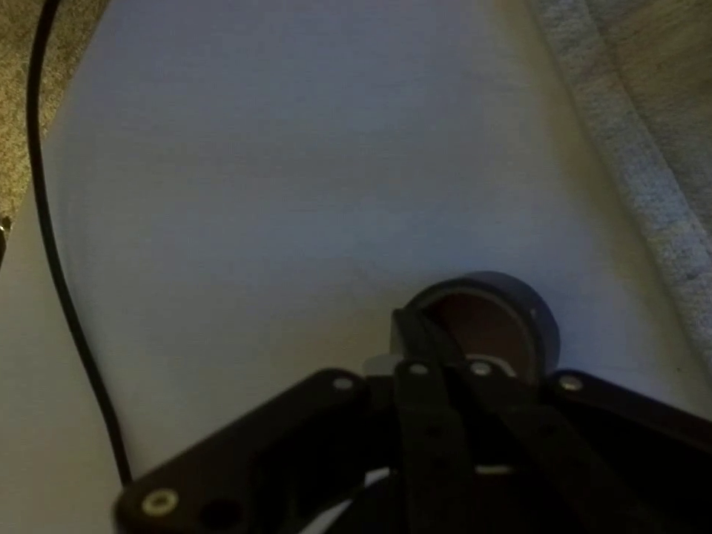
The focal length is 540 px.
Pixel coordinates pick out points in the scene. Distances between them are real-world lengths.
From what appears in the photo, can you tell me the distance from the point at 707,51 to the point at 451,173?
78mm

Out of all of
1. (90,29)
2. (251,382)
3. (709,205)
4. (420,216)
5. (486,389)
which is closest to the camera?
(486,389)

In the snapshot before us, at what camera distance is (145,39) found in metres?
0.258

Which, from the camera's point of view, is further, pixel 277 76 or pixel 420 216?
pixel 277 76

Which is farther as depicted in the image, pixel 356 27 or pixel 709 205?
pixel 356 27

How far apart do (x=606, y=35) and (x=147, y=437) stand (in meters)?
0.272

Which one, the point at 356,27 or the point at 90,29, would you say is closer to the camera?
the point at 356,27

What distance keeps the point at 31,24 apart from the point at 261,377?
1677 millimetres

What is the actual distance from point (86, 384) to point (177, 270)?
107mm

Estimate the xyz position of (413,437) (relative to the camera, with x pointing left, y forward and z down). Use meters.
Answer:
(-0.010, 0.096, 0.030)

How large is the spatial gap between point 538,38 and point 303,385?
0.134 m

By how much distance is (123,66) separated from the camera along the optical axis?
0.267 metres

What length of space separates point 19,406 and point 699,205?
385 mm

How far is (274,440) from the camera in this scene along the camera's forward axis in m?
0.099

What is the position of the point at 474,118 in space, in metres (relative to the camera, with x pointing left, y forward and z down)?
(-0.040, 0.188, -0.051)

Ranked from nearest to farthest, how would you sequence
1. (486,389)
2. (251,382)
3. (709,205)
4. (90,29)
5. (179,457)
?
(179,457) → (486,389) → (709,205) → (251,382) → (90,29)

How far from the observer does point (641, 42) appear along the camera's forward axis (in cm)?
16.3

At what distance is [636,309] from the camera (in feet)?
0.560

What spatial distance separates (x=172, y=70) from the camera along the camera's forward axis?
0.825 ft

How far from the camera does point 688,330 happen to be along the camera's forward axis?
16.4cm

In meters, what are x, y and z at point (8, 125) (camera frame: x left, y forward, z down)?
(1.044, 1.572, -0.425)

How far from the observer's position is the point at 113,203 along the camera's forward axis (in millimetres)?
281

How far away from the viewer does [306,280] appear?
0.227 m
